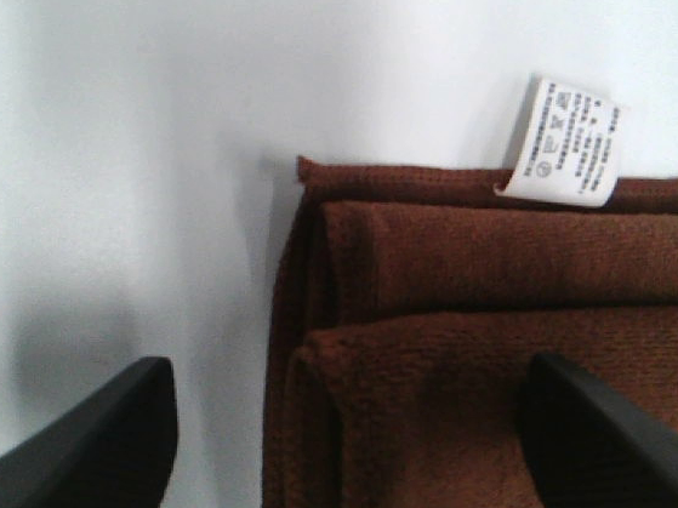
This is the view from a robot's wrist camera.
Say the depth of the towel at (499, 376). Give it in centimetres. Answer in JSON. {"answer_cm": 11.9}
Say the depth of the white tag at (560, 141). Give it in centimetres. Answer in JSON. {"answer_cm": 14.7}
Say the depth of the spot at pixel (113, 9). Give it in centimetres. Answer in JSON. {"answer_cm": 12.9}
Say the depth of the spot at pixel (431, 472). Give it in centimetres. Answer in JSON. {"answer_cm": 11.7}
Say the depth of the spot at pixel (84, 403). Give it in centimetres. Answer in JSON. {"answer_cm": 9.7}
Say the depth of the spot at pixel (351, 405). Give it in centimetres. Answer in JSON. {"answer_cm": 10.9}
